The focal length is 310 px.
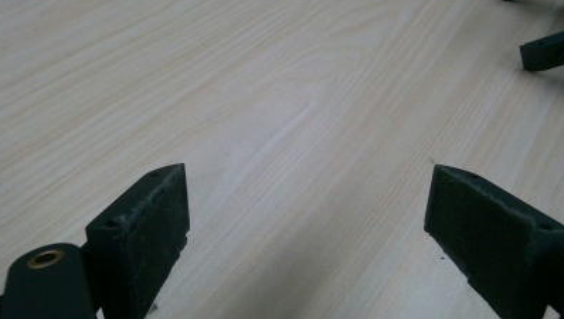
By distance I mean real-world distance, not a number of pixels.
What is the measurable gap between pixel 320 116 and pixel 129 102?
11.6cm

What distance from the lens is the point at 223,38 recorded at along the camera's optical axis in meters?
0.218

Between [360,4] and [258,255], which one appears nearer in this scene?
[258,255]

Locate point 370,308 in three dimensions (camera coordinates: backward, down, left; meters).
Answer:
(-0.139, 0.068, -0.040)

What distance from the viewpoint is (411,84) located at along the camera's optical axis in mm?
212

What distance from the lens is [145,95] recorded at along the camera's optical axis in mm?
187

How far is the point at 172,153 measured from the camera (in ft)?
0.553

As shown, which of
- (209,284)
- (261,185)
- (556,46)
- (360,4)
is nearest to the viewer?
(209,284)

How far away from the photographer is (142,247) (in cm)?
6.8

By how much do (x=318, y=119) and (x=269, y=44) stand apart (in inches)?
2.82

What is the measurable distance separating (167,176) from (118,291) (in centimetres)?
3.0

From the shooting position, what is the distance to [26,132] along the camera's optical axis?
0.549 feet

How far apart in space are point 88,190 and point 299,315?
0.395 feet

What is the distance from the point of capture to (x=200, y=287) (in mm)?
137

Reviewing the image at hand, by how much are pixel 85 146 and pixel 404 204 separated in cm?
17.7

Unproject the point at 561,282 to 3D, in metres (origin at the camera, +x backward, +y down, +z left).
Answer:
(-0.064, 0.026, -0.058)

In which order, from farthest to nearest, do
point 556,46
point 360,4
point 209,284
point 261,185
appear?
point 360,4
point 556,46
point 261,185
point 209,284

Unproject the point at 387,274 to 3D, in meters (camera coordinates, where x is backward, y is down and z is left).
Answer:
(-0.147, 0.055, -0.051)

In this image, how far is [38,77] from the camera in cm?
18.7

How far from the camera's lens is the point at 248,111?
18.8 centimetres

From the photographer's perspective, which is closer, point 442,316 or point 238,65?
point 442,316

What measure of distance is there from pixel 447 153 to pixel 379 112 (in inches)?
1.86
